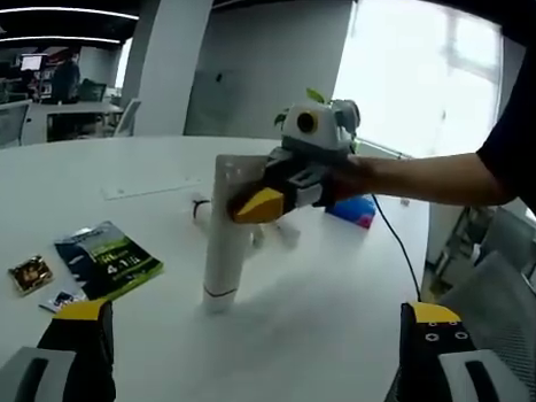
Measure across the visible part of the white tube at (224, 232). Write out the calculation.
Physical size ≈ 4.2 cm
Opposite edges: (209, 231), (251, 235)
Size in the image = √((251 − 209)² + (235 − 231)²) = 42 px
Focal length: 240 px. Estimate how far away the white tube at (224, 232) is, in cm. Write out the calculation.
Distance = focal length × physical size ÷ size in the image = 240 × 4.2 ÷ 42 = 24.0 cm
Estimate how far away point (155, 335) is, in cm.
20.9
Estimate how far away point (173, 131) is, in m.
2.99
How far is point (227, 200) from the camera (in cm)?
20.6
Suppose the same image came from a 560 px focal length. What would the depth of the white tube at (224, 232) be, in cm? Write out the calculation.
Distance = focal length × physical size ÷ size in the image = 560 × 4.2 ÷ 42 = 56.0 cm
